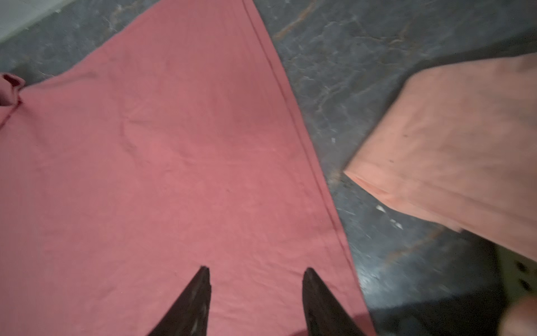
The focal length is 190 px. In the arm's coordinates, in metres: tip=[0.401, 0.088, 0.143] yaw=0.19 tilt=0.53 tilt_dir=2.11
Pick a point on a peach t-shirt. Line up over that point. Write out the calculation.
Peach t-shirt: at (453, 145)
Where the gripper would land: (276, 216)
Gap right in the picture: about 0.154 m
Gap up in the picture: about 0.068 m
Picture right, in the arm's axes = (cos(yaw), sin(yaw)) = (cos(0.19), sin(0.19)) = (0.982, 0.189)
Picture up, in the arm's axes = (-sin(yaw), cos(yaw)) = (-0.189, 0.982)
Move = gap right * picture right + gap up * picture up = 0.154 * (0.982, 0.189) + 0.068 * (-0.189, 0.982) = (0.138, 0.096) m
Target = tip + move = (0.401, 0.088) + (0.138, 0.096) = (0.539, 0.184) m
Distance to move = sqrt(0.138^2 + 0.096^2) = 0.168 m
Lined up before moving (within 0.02 m)? 0.168 >= 0.02, so no
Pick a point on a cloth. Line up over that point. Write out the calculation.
Cloth: at (163, 163)
Where the gripper would land: (276, 216)
Gap right in the picture: about -0.150 m
Gap up in the picture: about 0.061 m
Picture right, in the arm's axes = (cos(yaw), sin(yaw)) = (cos(0.19), sin(0.19)) = (0.982, 0.189)
Picture up, in the arm's axes = (-sin(yaw), cos(yaw)) = (-0.189, 0.982)
Move = gap right * picture right + gap up * picture up = -0.150 * (0.982, 0.189) + 0.061 * (-0.189, 0.982) = (-0.159, 0.032) m
Target = tip + move = (0.401, 0.088) + (-0.159, 0.032) = (0.242, 0.120) m
Distance to move = sqrt((-0.159)^2 + 0.032^2) = 0.162 m
Lined up before moving (within 0.02 m)? 0.162 >= 0.02, so no
